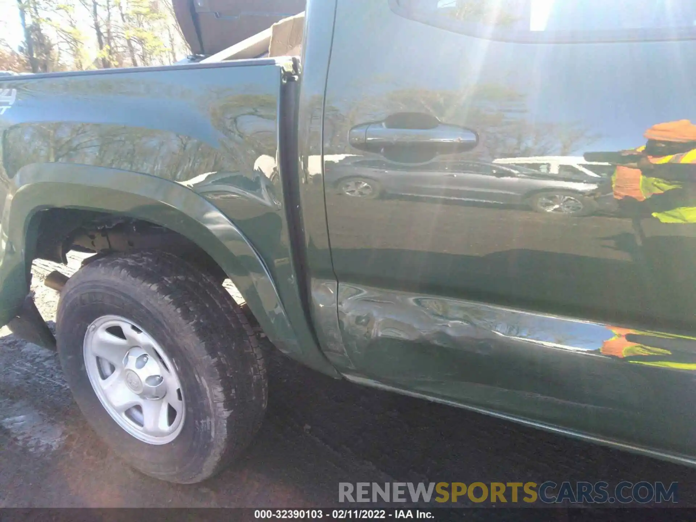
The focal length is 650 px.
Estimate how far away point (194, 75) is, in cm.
175.0
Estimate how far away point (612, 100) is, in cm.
141.1
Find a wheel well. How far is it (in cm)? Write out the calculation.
Pixel: (109, 237)
Edge pixels: (30, 227), (223, 270)
Size in pixels = √((223 − 30)² + (270 − 227)²) = 198 px
Real size ≈ 66.0 cm
Distance = focal length × real size / size in pixels = 650 × 66.0 / 198 = 216.7 cm
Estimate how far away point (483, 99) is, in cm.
148.8
